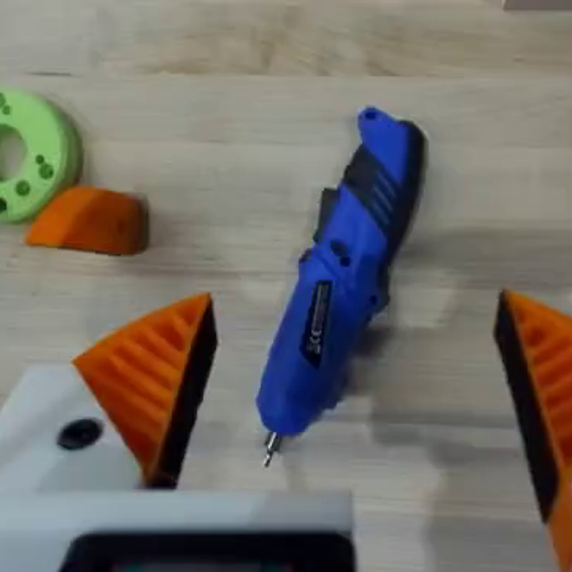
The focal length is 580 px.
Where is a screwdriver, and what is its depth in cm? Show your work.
Position in the image: (340, 286)
Edge pixels: (292, 436), (397, 120)
Apparent size = √((397 − 292)² + (436 − 120)²) = 333 px
Real size ≈ 19.7 cm
Distance from the camera = focal length × real size ÷ apparent size = 580 × 19.7 ÷ 333 = 34.3 cm
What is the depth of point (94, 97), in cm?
39.2
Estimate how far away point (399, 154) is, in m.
0.341
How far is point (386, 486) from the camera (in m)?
0.373
